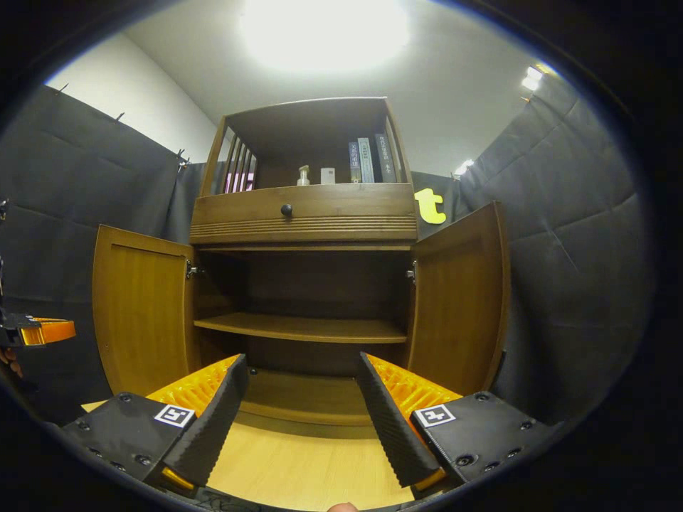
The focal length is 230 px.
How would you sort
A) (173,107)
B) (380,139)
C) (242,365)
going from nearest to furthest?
(242,365)
(380,139)
(173,107)

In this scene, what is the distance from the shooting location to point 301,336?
0.464 meters

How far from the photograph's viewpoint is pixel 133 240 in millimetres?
318

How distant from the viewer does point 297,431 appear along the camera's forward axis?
44.8cm

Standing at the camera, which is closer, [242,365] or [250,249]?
[242,365]

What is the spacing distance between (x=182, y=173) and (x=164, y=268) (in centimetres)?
110.0

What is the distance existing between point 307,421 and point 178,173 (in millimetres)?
1597

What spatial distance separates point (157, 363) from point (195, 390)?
1.617ft

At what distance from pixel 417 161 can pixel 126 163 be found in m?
1.926

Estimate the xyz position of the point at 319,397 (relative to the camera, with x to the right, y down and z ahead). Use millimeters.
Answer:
(-52, 520, 608)

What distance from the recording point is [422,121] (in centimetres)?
151.7

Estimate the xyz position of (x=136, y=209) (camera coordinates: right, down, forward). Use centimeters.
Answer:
(-102.6, -28.8, 79.3)

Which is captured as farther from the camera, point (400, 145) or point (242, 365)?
point (400, 145)

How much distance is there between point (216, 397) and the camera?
74 millimetres

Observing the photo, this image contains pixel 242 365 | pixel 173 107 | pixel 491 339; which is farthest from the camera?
pixel 173 107

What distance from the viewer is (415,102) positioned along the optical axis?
133.8cm

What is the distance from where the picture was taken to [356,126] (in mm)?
727

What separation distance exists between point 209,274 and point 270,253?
0.760 ft

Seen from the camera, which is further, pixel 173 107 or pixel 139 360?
pixel 173 107

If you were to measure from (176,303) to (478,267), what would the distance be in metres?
0.615

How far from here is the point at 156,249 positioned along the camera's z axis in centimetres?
38.7

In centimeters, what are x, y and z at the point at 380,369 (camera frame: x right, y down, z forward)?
(2.6, 7.6, 12.1)

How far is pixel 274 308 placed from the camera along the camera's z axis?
841mm
